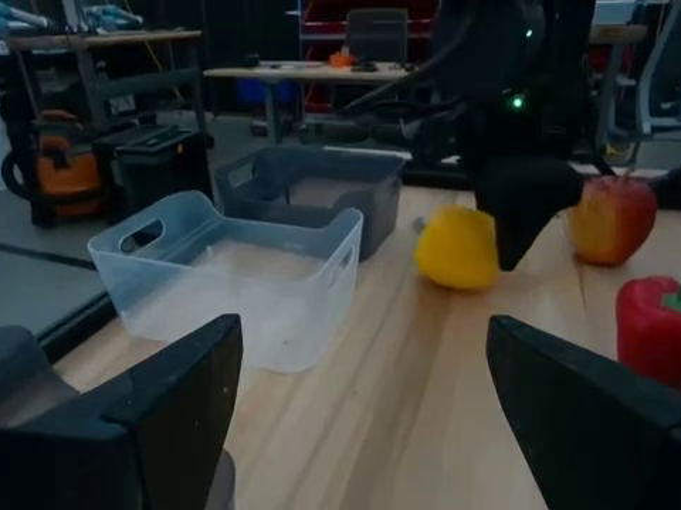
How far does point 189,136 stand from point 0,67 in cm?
176.4

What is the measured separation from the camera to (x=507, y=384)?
98 mm

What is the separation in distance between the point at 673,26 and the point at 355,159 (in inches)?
100.81

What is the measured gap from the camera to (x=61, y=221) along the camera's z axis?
259.8 cm

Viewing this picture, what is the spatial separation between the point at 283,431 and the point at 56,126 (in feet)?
9.342

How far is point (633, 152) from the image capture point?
2.672m

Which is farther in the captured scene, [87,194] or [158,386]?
[87,194]

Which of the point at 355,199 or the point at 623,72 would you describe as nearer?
the point at 355,199

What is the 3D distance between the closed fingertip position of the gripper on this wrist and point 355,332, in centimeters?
27.0

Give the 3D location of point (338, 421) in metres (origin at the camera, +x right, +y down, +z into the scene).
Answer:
(-0.002, 0.107, 0.293)

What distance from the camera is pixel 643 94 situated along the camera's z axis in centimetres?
244.5

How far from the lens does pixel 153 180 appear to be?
7.270 ft

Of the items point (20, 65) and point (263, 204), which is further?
point (20, 65)

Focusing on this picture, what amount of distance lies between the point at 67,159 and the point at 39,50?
1.153m

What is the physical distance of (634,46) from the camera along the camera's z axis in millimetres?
2467

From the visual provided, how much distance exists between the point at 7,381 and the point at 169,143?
218.4 cm

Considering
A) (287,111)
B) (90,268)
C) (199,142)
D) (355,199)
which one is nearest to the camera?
(355,199)

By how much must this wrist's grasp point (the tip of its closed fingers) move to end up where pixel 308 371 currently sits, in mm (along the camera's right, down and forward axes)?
(-31, 65, 226)

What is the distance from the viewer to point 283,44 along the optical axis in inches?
141.14

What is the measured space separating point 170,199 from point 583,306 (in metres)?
0.391

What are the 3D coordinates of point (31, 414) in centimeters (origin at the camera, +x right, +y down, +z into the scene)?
(-18.4, 9.5, 26.7)

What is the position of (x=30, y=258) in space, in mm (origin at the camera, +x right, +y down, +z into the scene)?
(-1531, 17, 2217)

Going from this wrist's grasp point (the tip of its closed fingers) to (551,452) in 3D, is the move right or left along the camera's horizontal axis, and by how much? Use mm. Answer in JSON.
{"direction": "right", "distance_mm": 30}

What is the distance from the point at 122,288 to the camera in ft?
1.157

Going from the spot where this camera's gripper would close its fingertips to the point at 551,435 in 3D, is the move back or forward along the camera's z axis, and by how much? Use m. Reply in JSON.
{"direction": "back", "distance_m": 0.027}

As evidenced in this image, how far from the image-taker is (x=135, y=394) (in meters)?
0.067

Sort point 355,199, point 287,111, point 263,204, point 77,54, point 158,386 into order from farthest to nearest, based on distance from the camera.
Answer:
point 287,111 → point 77,54 → point 263,204 → point 355,199 → point 158,386
